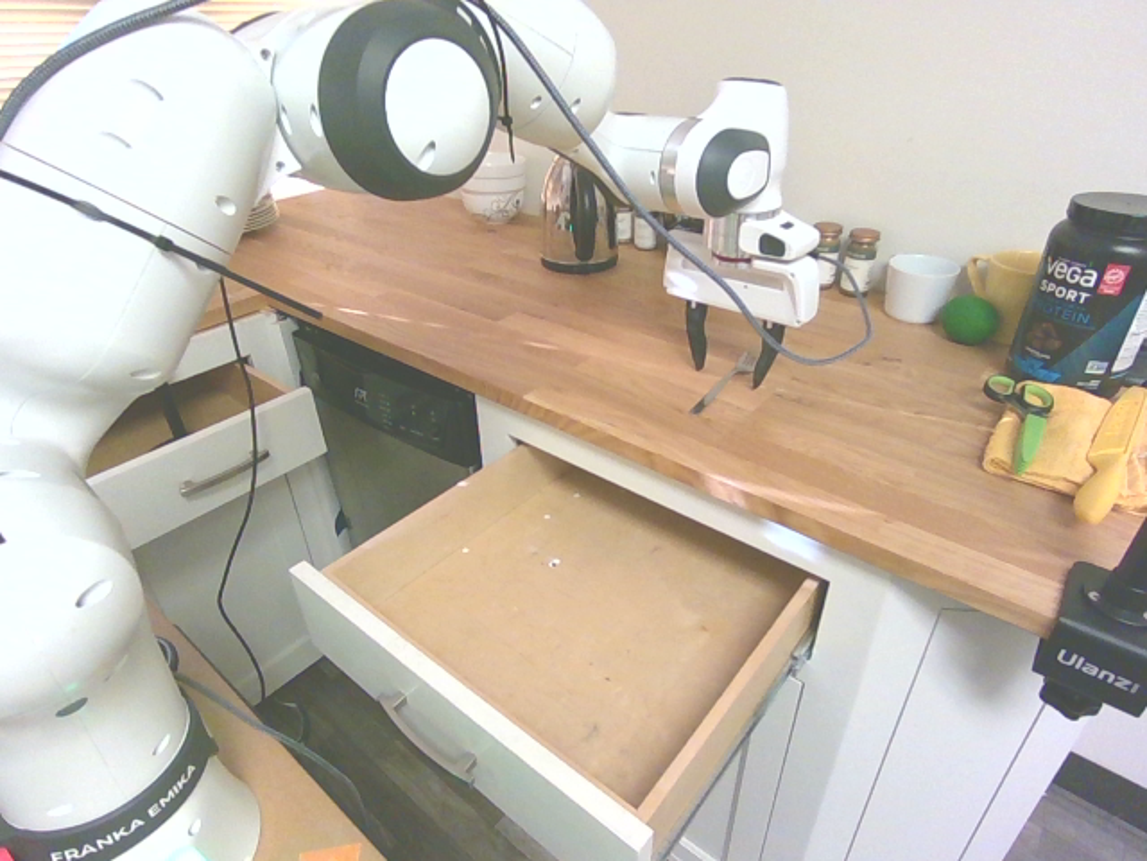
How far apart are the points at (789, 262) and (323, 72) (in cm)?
53.9
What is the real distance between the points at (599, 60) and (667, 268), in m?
0.397
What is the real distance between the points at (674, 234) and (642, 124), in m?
0.179
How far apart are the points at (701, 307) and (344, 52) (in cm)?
59.8
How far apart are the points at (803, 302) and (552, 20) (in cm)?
42.4
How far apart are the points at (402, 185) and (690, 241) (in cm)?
52.5
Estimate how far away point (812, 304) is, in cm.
78.3
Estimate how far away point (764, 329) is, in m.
0.831
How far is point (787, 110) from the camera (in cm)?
72.8
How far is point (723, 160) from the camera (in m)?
0.665
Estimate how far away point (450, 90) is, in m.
0.372
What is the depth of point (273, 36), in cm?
39.8
